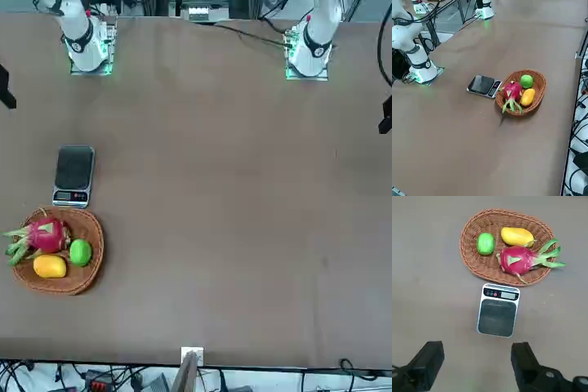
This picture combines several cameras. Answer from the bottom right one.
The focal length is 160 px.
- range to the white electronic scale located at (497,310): 0.622 m
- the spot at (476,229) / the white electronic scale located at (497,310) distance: 0.318 m
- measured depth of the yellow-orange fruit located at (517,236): 0.549 m
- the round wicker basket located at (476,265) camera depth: 0.601 m
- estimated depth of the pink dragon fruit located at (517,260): 0.498 m
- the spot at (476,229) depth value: 0.591 m
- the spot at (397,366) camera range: 0.686 m
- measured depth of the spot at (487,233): 0.549 m
